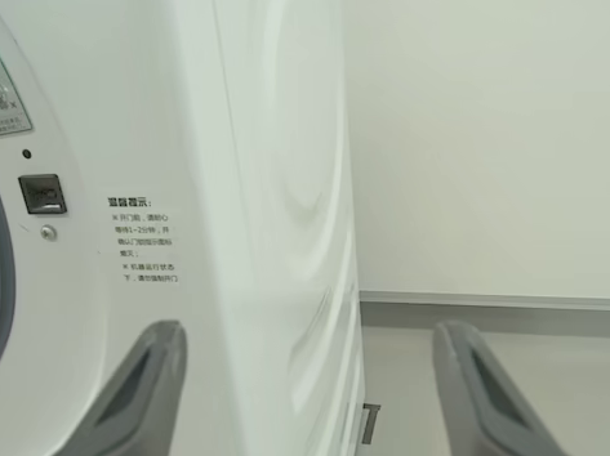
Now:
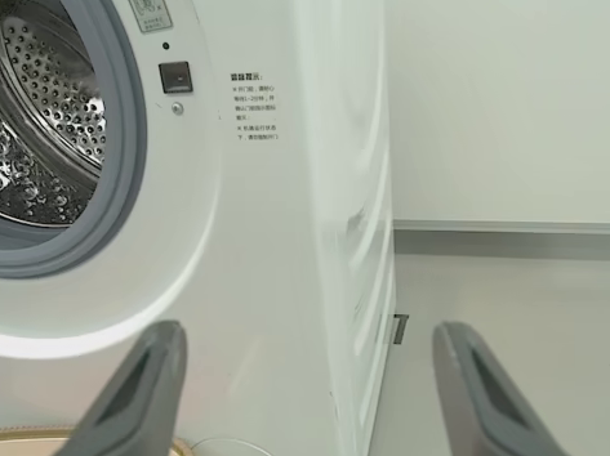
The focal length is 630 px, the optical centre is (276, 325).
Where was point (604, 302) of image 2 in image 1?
[597, 389]
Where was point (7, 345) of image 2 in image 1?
out of view
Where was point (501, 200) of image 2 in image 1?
[480, 272]
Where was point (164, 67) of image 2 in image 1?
[26, 181]
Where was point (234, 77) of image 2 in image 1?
[113, 202]
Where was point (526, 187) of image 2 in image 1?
[508, 259]
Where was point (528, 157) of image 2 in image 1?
[509, 228]
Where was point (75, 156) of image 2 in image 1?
out of view
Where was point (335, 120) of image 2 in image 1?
[270, 233]
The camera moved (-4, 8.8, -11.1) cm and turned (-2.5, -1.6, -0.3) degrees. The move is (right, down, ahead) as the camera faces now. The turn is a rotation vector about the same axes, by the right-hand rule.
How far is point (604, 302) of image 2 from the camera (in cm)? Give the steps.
In image 1: (597, 389)
Lens distortion: small
Without the rotation = (597, 389) rotated by (2.5, 1.6, 0.3) degrees = (618, 364)
Disparity in y = 364 − 302 = 62 px
Pixels from centre = 364 − 325 = 39 px
Depth = (focal length × move down − pixels from centre × move ahead) / disparity = (630 × 8.8 − 39 × (-11.1)) / 62 = (5544 − (-432.9)) / 62 = 5976.9 / 62 = 96.4 cm
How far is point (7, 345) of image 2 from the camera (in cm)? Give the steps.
In image 1: out of view, so can't triangulate
Estimated depth ≈ 58.4 cm
